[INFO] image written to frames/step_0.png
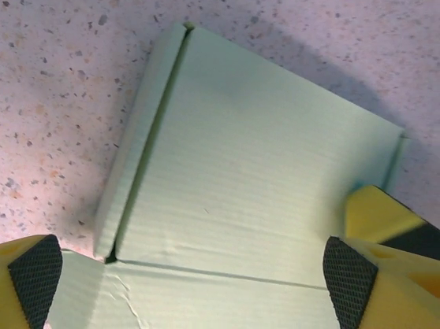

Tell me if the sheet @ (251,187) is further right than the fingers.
Yes.
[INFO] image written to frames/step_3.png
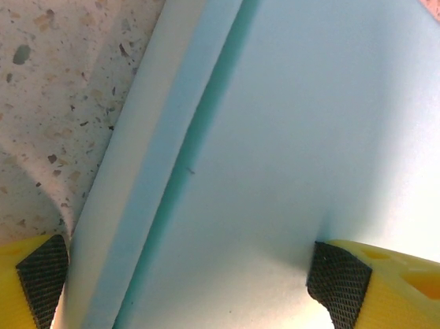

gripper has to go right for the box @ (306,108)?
Yes.
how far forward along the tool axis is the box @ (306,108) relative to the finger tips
0.3 in.
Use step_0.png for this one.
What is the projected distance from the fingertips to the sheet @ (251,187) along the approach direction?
2.0 in.
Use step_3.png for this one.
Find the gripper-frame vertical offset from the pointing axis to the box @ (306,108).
Up: 1.7 in.
